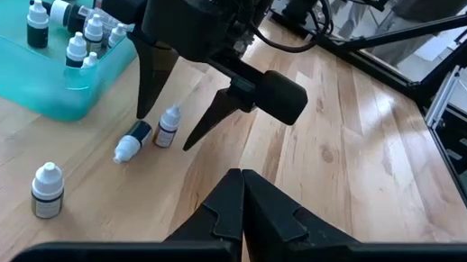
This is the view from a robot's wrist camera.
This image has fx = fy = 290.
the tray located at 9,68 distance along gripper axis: 13.6 centimetres.
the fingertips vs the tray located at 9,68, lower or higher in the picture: Lower.
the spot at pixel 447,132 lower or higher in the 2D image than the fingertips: Higher.
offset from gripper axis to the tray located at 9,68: 17.7 centimetres to the left, 2.6 centimetres up.
